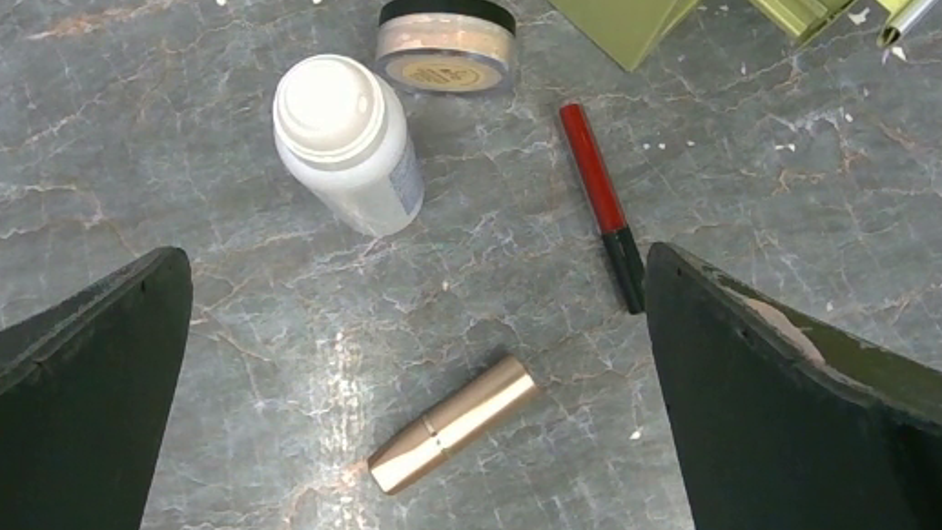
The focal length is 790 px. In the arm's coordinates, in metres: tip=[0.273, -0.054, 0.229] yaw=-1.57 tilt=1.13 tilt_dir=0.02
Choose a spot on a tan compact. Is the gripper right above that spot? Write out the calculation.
Tan compact: pixel (445, 42)
Going straight down, the gripper lands at: (445, 325)
Error right in the image ≈ 0.003 m
Error up in the image ≈ 0.111 m
Image right, in the arm's axes = (cos(yaw), sin(yaw)) = (cos(-1.57), sin(-1.57)) = (0.001, -1.000)
Image up, in the arm's axes = (-sin(yaw), cos(yaw)) = (1.000, 0.001)
Move = error right × image right + error up × image up = 0.003 × (0.001, -1.000) + 0.111 × (1.000, 0.001) = (0.111, -0.003) m
New position = tip + move = (0.273, -0.054) + (0.111, -0.003) = (0.384, -0.057) m
Distance to move = √(0.111² + (-0.003)²) = 0.111 m
Lined up (within 0.02 m)? 0.111 ≥ 0.02, so no
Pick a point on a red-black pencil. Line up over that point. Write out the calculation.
Red-black pencil: pixel (600, 204)
Going straight down, the gripper lands at: (445, 325)
Error right in the image ≈ 0.071 m
Error up in the image ≈ 0.052 m
Image right, in the arm's axes = (cos(yaw), sin(yaw)) = (cos(-1.57), sin(-1.57)) = (0.001, -1.000)
Image up, in the arm's axes = (-sin(yaw), cos(yaw)) = (1.000, 0.001)
Move = error right × image right + error up × image up = 0.071 × (0.001, -1.000) + 0.052 × (1.000, 0.001) = (0.052, -0.071) m
New position = tip + move = (0.273, -0.054) + (0.052, -0.071) = (0.325, -0.125) m
Distance to move = √(0.052² + (-0.071)²) = 0.088 m
Already lined up (within 0.02 m)? 0.088 ≥ 0.02, so no
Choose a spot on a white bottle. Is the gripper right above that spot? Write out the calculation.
White bottle: pixel (347, 142)
Going straight down, the gripper lands at: (445, 325)
Error right in the image ≈ -0.024 m
Error up in the image ≈ 0.046 m
Image right, in the arm's axes = (cos(yaw), sin(yaw)) = (cos(-1.57), sin(-1.57)) = (0.001, -1.000)
Image up, in the arm's axes = (-sin(yaw), cos(yaw)) = (1.000, 0.001)
Move = error right × image right + error up × image up = -0.024 × (0.001, -1.000) + 0.046 × (1.000, 0.001) = (0.046, 0.024) m
New position = tip + move = (0.273, -0.054) + (0.046, 0.024) = (0.319, -0.030) m
Distance to move = √(0.046² + 0.024²) = 0.052 m
Lined up (within 0.02 m)? 0.052 ≥ 0.02, so no
